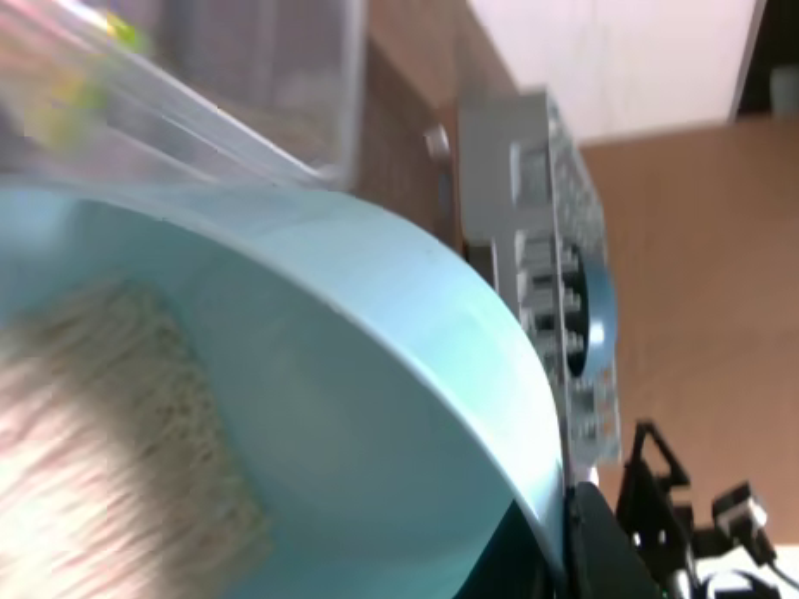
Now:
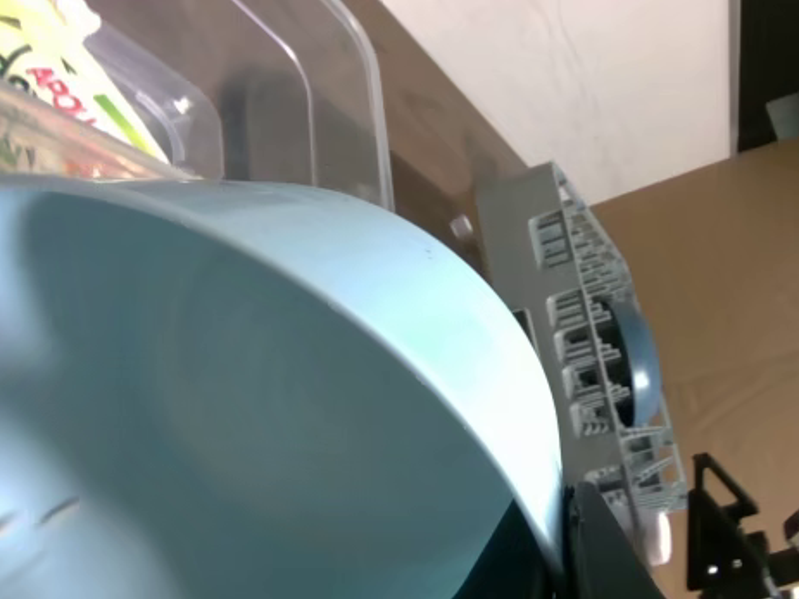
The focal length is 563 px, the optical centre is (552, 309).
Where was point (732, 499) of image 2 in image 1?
[665, 468]
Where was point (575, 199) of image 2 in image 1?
[564, 134]
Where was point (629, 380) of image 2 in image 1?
[585, 334]
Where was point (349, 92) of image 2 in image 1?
out of view
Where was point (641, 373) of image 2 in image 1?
[598, 329]
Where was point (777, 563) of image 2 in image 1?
[699, 540]
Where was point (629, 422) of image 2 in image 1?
[577, 373]
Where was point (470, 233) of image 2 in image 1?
[446, 151]
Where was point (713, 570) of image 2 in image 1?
[637, 538]
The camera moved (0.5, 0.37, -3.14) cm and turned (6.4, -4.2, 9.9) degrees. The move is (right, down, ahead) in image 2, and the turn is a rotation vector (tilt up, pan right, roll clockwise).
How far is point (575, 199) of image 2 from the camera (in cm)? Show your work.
Match in image 1: (564, 134)
Lens distortion: small
Without the rotation = (564, 134) rotated by (-6.4, 4.2, -9.9) degrees = (580, 197)
Shift in x = 580 - 575 = 5 px, too small to triangulate
Depth by eye ~ 79.9 cm
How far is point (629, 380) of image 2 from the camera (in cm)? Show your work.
Match in image 1: (585, 334)
Lens distortion: small
Without the rotation = (585, 334) rotated by (-6.4, 4.2, -9.9) degrees = (636, 388)
Shift in y = 388 - 380 = 8 px, too small to triangulate
Depth by eye ~ 76.6 cm
